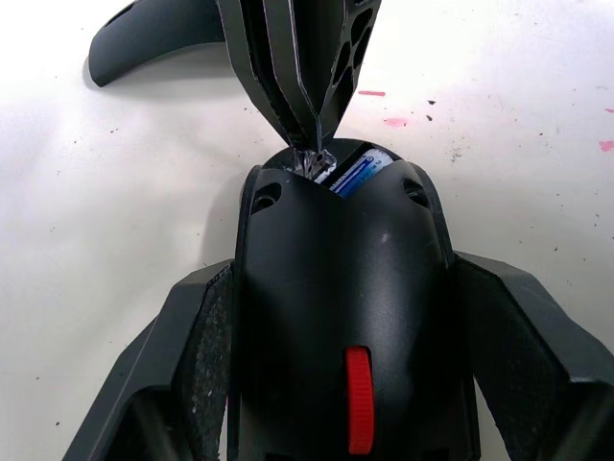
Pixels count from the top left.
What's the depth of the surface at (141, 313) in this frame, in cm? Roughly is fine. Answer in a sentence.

Looking through the camera, the surface at (141, 313) is about 11 cm away.

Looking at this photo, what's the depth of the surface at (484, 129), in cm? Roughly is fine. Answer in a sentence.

Along the camera's viewing axis, the surface at (484, 129) is 15 cm out.

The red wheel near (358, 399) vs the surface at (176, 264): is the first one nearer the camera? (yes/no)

yes

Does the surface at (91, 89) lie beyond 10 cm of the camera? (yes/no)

yes

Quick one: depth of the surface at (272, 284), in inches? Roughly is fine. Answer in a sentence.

The distance between the lens and the surface at (272, 284) is 4 in.

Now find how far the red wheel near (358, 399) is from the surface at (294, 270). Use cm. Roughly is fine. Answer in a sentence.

The segment joining the surface at (294, 270) and the red wheel near (358, 399) has a length of 3 cm.

